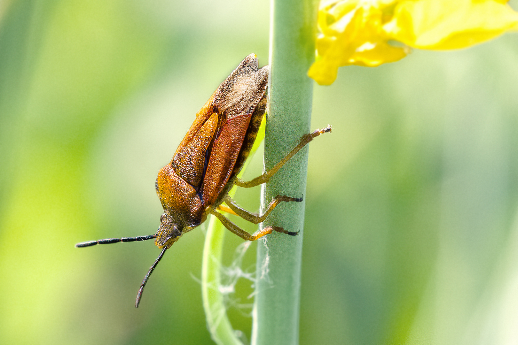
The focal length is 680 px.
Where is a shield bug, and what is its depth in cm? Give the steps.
Position in the image: (216, 163)
Edge pixels: (136, 306), (266, 66)
Apparent size = √((266 - 136)² + (306 - 66)²) = 273 px
Actual size ≈ 1.5 cm
Distance = focal length × actual size / apparent size = 680 × 1.5 / 273 = 3.7 cm
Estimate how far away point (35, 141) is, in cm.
4.5
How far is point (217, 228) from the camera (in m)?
0.031
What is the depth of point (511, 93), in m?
0.040
